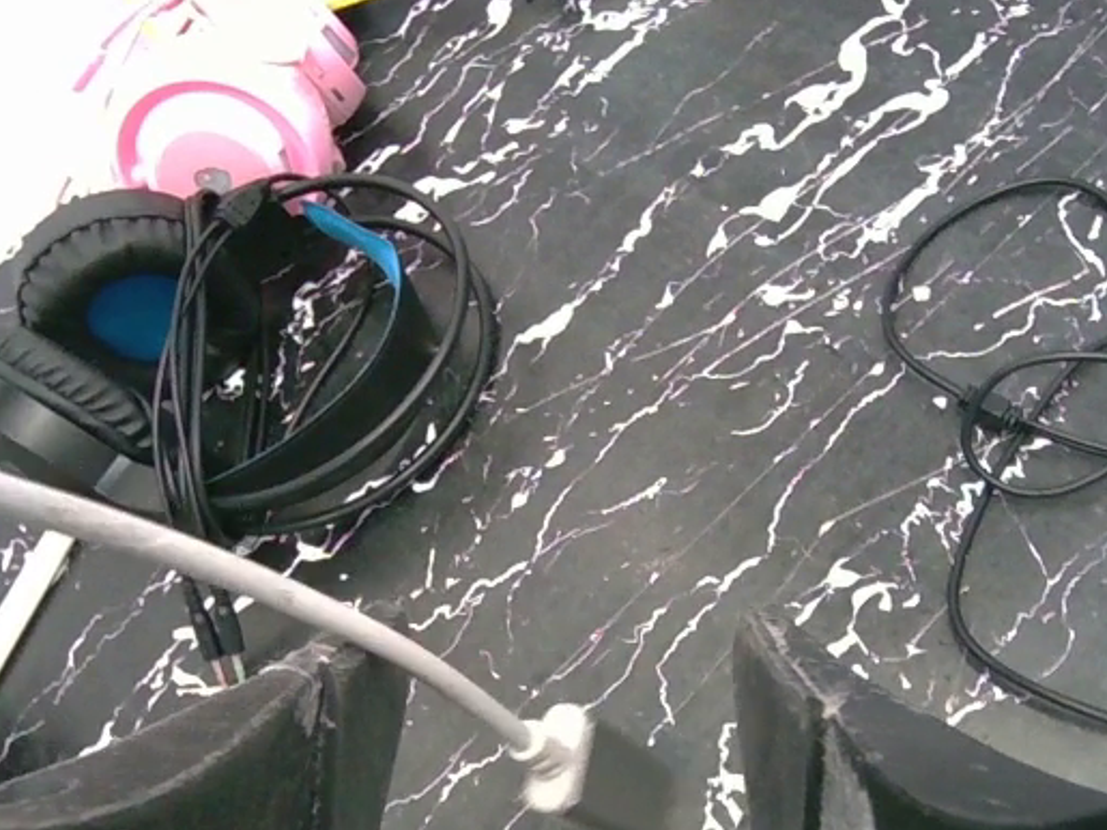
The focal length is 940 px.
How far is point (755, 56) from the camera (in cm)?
44.0
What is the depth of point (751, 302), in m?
0.377
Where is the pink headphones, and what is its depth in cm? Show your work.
Location: (235, 93)
Edge pixels: (109, 104), (355, 66)
Size in the image = √((355 - 109)² + (104 - 66)²) = 249 px
Actual size ≈ 11.8 cm
Distance from the camera = focal length × actual size / size in the image = 940 × 11.8 / 249 = 44.5 cm
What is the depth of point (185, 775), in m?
0.078
